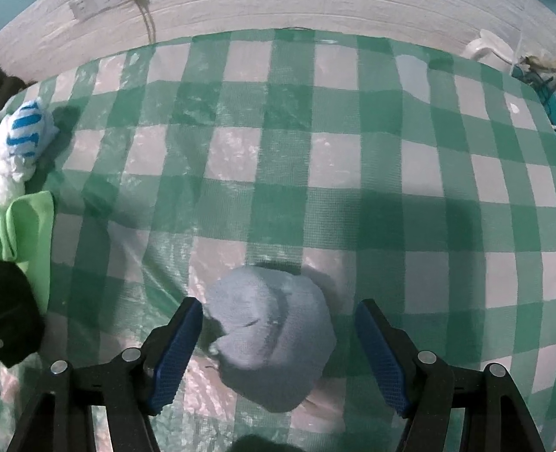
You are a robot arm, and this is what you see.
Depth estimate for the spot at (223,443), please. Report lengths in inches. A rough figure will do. 4 inches from the camera.
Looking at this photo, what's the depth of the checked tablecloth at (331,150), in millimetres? It's about 150 millimetres away.
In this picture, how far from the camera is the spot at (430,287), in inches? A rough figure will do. Close to 5 inches.
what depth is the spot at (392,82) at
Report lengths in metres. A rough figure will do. Depth: 0.15 metres.
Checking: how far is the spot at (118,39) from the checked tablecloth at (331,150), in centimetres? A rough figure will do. About 84 centimetres apart.
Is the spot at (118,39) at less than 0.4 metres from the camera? no
